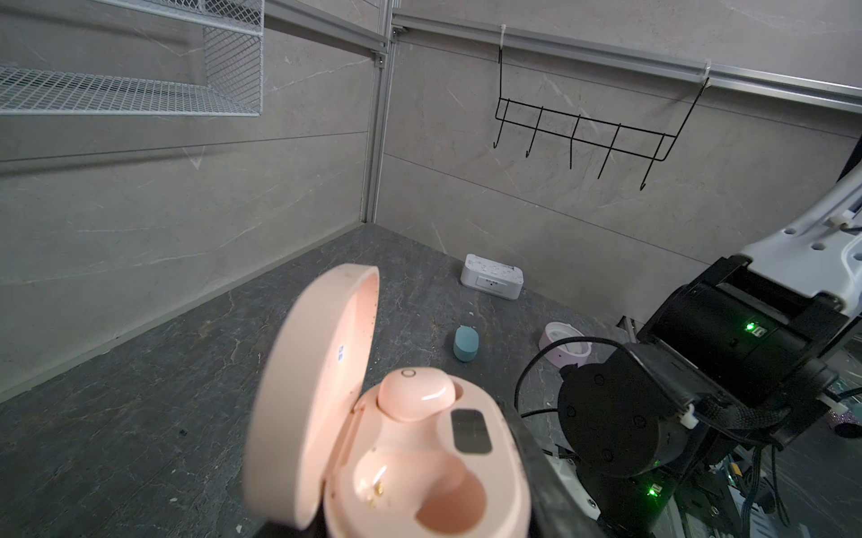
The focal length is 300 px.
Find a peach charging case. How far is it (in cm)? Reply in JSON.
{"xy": [402, 471], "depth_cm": 6.3}
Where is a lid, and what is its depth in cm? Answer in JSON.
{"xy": [310, 389], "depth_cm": 5.5}
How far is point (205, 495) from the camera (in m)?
0.288
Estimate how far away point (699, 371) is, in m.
0.192
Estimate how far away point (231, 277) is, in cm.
56.5
